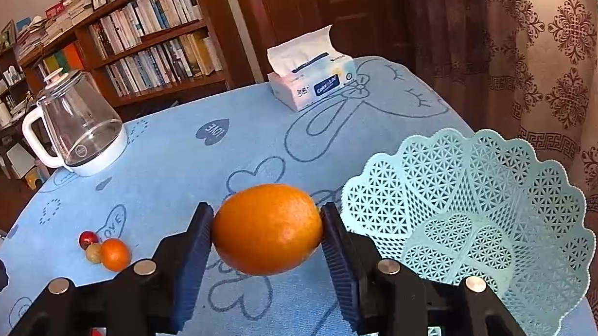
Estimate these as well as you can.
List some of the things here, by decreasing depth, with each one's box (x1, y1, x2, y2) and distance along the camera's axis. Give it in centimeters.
glass electric kettle: [22, 70, 127, 177]; 49.6 cm
tissue pack: [267, 25, 355, 111]; 47.5 cm
red cherry tomato: [79, 230, 99, 250]; 33.3 cm

